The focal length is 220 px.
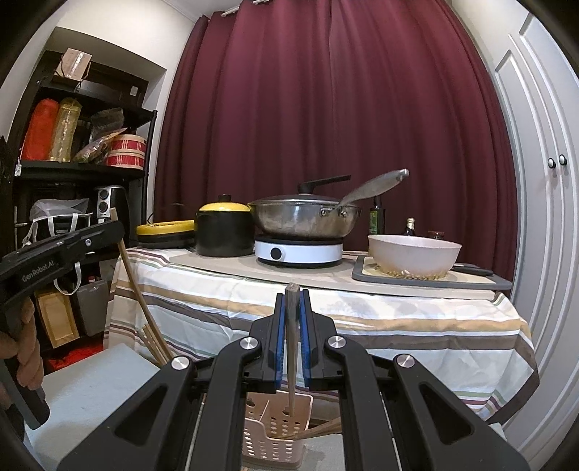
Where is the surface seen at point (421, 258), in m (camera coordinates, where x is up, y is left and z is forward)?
(-0.028, -0.257, 0.384)

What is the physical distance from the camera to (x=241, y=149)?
1.006 metres

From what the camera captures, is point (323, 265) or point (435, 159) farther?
point (435, 159)

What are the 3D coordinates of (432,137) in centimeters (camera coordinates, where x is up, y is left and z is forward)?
(43.7, -57.7, 69.5)

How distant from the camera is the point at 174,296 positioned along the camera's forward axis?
1.688 feet

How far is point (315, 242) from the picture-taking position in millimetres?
534

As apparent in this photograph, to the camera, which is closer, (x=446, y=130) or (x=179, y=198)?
(x=446, y=130)

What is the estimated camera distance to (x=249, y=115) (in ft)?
3.192

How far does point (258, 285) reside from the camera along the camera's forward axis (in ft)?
1.620

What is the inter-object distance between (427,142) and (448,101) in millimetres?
261

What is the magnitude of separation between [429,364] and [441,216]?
641 millimetres

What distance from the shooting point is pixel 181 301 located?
19.86 inches

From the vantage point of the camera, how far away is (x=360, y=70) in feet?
2.394

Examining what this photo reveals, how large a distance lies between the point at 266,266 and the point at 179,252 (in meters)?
0.352

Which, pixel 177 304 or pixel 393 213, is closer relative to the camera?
pixel 177 304

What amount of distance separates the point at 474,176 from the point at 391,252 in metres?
0.598

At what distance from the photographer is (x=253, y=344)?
7.6cm

